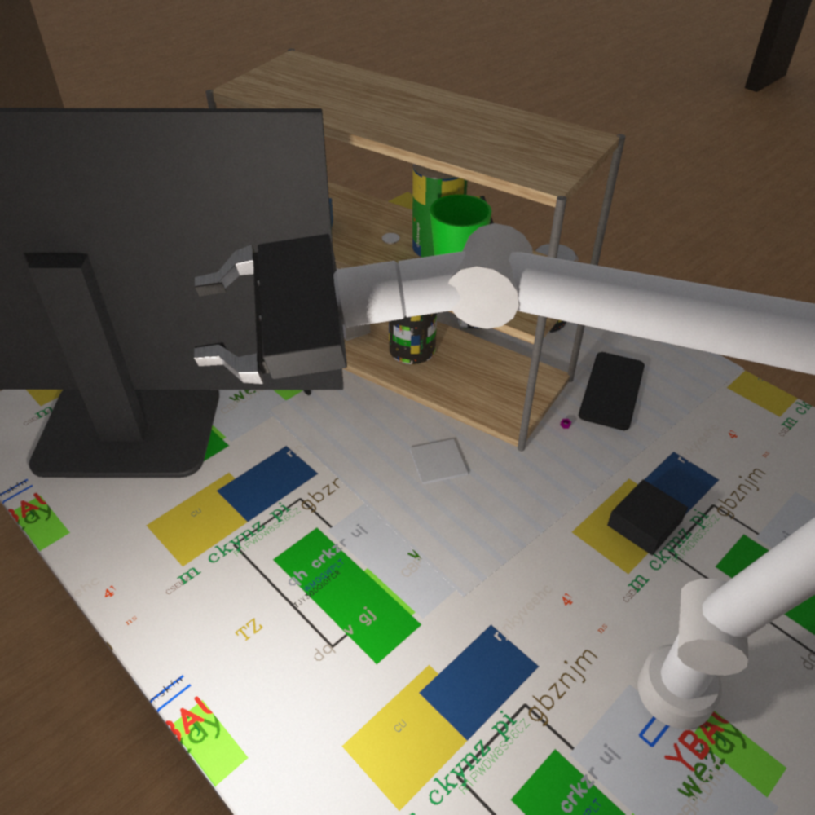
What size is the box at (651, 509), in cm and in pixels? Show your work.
Physical size ≈ 7.3 cm
Edge pixels: (630, 541), (663, 492)
Apparent size = √((663 - 630)² + (541 - 492)²) = 59 px
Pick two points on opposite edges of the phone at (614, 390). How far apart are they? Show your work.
Physical size ≈ 6.7 cm
Edge pixels: (588, 384), (636, 396)
Apparent size = √((636 - 588)² + (396 - 384)²) = 49 px
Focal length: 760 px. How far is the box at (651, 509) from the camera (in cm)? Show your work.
Depth = focal length · physical size / apparent size = 760 · 7.3 / 59 = 94.0 cm
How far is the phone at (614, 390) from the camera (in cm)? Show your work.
Depth = focal length · physical size / apparent size = 760 · 6.7 / 49 = 103.9 cm
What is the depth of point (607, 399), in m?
1.053
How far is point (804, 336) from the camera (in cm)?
47.2
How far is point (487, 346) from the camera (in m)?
1.126
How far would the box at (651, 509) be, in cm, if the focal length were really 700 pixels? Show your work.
Depth = focal length · physical size / apparent size = 700 · 7.3 / 59 = 86.6 cm
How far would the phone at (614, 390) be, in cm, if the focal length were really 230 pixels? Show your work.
Depth = focal length · physical size / apparent size = 230 · 6.7 / 49 = 31.4 cm
